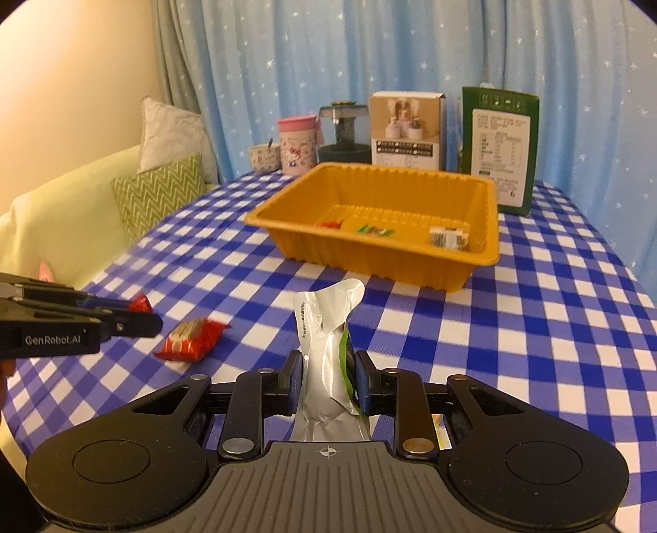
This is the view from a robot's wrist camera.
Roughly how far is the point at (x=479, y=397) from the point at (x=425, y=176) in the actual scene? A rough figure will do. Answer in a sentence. A straight line from the point at (x=479, y=397) to the point at (x=425, y=176) would be 39 cm long.
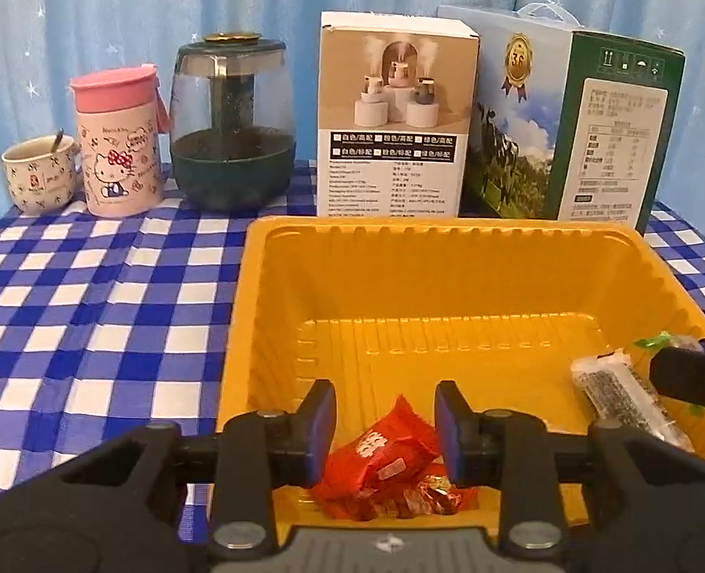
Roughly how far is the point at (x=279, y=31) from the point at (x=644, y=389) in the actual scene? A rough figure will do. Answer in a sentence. A straight line from the point at (x=279, y=31) to the point at (x=644, y=389) would be 65 cm long.
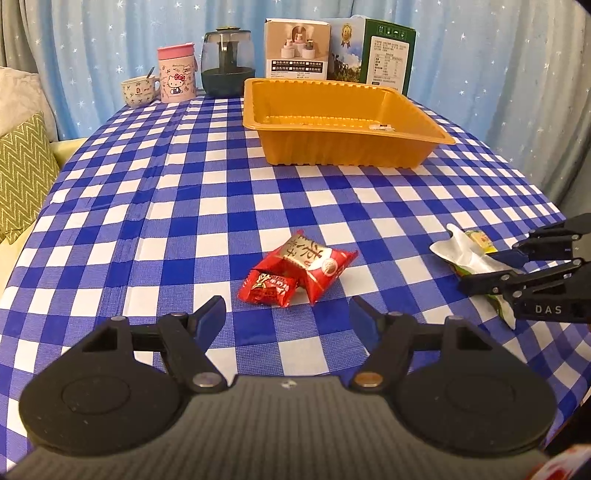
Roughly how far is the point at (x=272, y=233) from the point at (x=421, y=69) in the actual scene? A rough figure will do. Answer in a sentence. A straight line from the point at (x=272, y=233) to the point at (x=421, y=69) would be 86 cm long.
